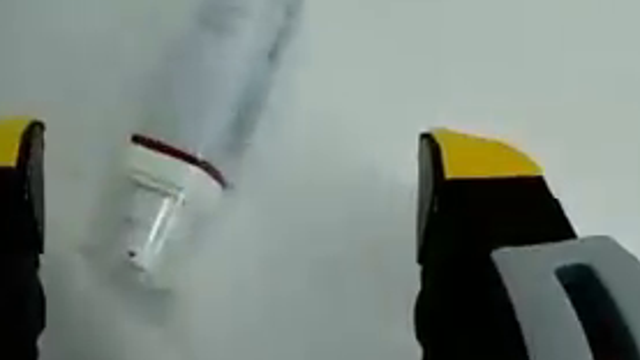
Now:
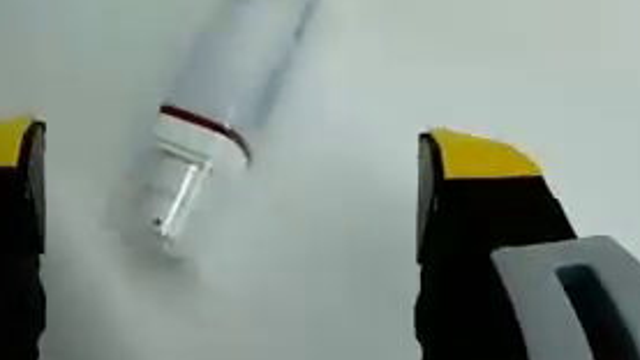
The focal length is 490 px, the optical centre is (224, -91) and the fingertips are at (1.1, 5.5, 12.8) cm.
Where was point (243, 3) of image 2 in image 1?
[216, 27]
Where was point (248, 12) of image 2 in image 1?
[221, 36]
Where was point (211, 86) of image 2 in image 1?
[183, 115]
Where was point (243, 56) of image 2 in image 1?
[216, 82]
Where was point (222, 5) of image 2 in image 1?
[195, 29]
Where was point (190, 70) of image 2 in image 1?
[162, 98]
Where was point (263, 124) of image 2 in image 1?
[238, 151]
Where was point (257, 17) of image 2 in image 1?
[230, 41]
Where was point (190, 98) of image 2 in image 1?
[162, 127]
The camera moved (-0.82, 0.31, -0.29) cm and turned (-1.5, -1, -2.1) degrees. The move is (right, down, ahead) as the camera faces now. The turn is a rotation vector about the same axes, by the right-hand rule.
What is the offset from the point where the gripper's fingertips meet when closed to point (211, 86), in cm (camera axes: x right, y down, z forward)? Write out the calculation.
Match in image 1: (183, 115)
Lens distortion: too large to triangulate
Estimated depth ≈ 13.7 cm
Right of the camera ≈ -0.4 cm
Down from the camera ≈ 5.2 cm
Offset = (right, down, depth) − fingertips = (-0.4, 5.2, 13.7) − (1.1, 5.5, 12.8) = (-1.5, -0.3, 0.9) cm
Would closing now pinch that exact spot? maybe
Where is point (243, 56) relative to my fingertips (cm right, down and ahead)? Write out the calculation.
Match in image 1: (216, 82)
Lens distortion: too large to triangulate
Estimated depth ≈ 14.3 cm
Right of the camera = (x − centre x) × depth ÷ focal length = (243 − 224) × 14.3 ÷ 490 = 0.6 cm
Down from the camera = (y − centre y) × depth ÷ focal length = (56 − (-91)) × 14.3 ÷ 490 = 4.3 cm
Offset = (right, down, depth) − fingertips = (0.6, 4.3, 14.3) − (1.1, 5.5, 12.8) = (-0.5, -1.2, 1.5) cm
Would closing now pinch that exact spot? no
